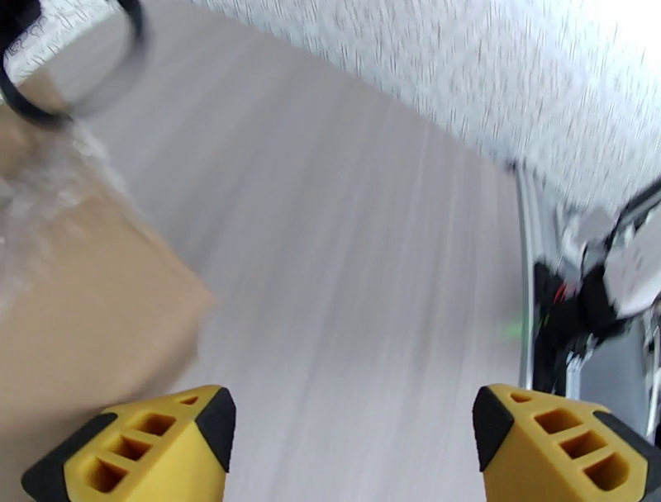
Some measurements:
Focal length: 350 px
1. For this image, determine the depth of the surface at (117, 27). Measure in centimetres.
It's about 32 cm away.
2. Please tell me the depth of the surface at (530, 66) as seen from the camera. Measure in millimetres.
Approximately 430 mm.
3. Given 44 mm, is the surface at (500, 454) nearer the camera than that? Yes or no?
No
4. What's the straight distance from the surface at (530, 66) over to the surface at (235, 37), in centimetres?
Straight line: 44 cm.
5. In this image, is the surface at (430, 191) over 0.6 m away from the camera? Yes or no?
No
